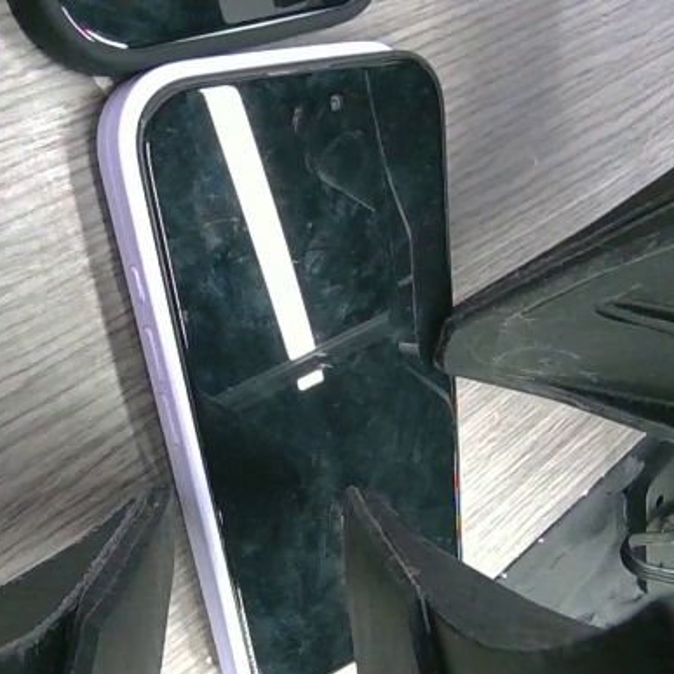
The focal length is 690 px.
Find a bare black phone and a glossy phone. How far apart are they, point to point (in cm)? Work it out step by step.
Bare black phone: at (98, 35), depth ≈ 11.0 cm
Glossy phone: at (276, 187), depth ≈ 13.6 cm
Gap across the image ≈ 3.3 cm
Depth gap = 13.6 - 11.0 = 2.6 cm
Distance = sqrt(gap across the image^2 + depth gap^2) = sqrt(3.3^2 + 2.6^2) = 4.2 cm
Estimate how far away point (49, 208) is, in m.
0.123
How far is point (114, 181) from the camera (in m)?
0.123
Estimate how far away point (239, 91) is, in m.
0.126
